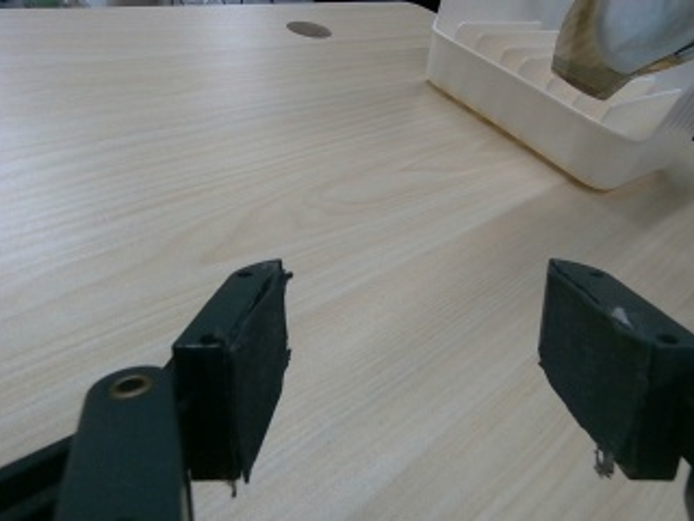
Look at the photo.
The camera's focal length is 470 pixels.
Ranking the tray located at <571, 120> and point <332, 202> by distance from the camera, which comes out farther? The tray located at <571, 120> is further away.
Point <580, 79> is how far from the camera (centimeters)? 28.2cm from the camera.
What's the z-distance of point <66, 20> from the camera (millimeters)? Around 416mm.
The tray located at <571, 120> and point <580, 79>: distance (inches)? Approximately 2.5in.
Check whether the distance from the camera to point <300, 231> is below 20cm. no
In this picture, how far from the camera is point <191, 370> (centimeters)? Its depth is about 7.0cm.
